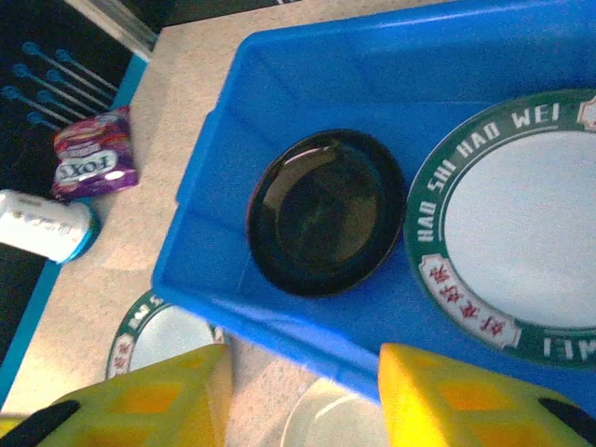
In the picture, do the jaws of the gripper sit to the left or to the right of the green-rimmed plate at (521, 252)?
Left
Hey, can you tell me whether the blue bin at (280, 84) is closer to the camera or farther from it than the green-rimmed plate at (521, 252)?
Farther
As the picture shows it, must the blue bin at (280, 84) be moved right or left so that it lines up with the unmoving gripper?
Right
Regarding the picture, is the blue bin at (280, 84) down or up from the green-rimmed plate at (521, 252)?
Up
